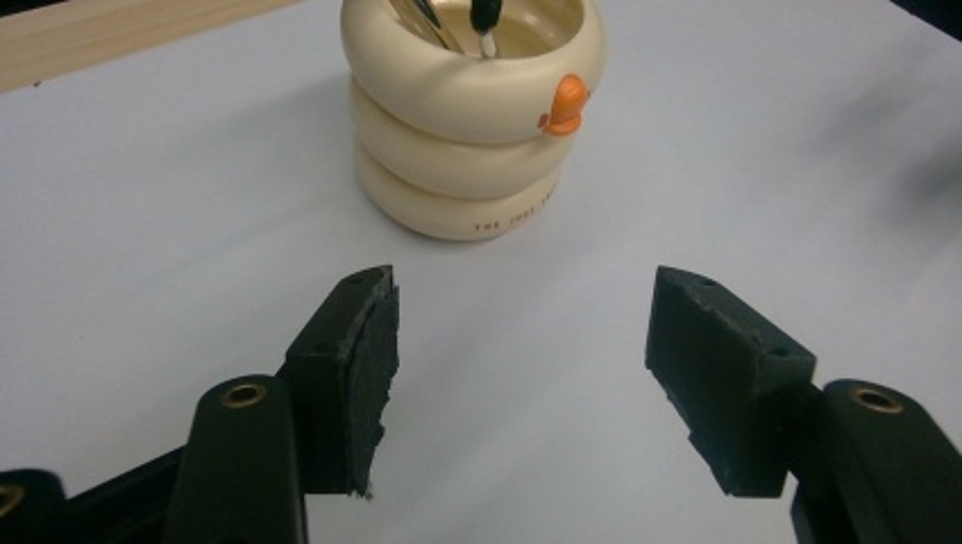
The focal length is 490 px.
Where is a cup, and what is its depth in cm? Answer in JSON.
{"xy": [466, 119], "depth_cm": 16.7}
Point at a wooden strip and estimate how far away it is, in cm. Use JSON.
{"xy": [64, 37], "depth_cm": 30.0}
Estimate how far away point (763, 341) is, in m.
0.072
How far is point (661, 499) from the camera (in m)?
0.195
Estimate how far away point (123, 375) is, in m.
0.189
